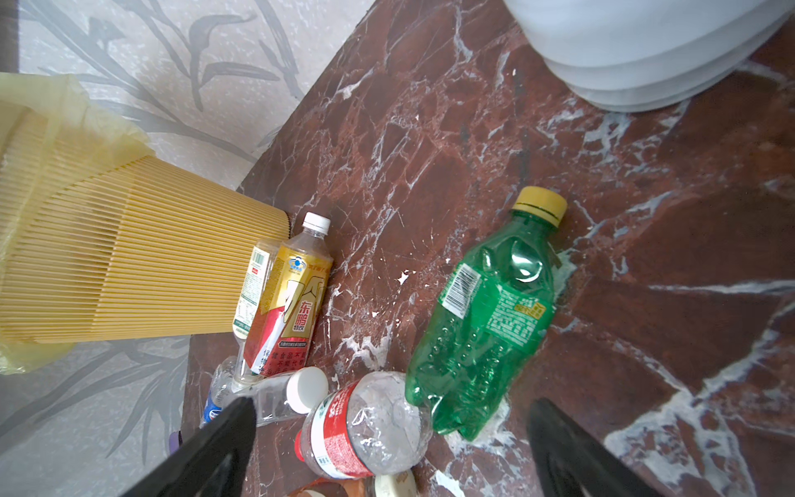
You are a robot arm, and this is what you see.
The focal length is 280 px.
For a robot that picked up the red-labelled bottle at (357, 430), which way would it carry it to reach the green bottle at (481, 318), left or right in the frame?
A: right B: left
A
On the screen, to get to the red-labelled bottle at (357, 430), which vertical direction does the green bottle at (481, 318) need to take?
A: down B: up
A
